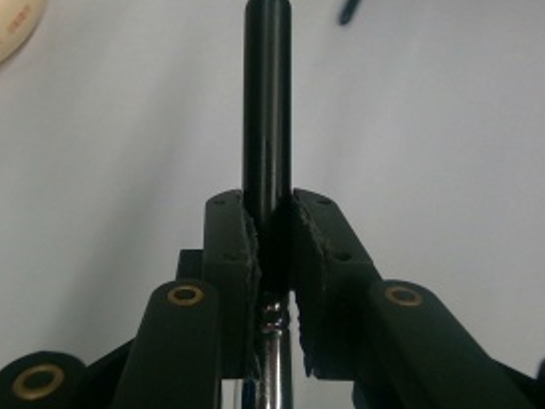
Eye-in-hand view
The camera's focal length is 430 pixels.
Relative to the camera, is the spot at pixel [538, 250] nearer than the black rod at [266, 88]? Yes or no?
No.
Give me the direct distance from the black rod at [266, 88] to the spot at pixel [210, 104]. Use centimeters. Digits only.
11.7
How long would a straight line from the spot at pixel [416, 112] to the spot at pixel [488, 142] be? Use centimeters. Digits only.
3.8
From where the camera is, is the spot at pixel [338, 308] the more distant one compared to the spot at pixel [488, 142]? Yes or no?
No.
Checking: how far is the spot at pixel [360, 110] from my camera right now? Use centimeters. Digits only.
21.3
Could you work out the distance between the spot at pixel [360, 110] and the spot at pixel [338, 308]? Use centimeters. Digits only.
15.6
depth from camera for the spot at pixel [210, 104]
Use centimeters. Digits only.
20.0
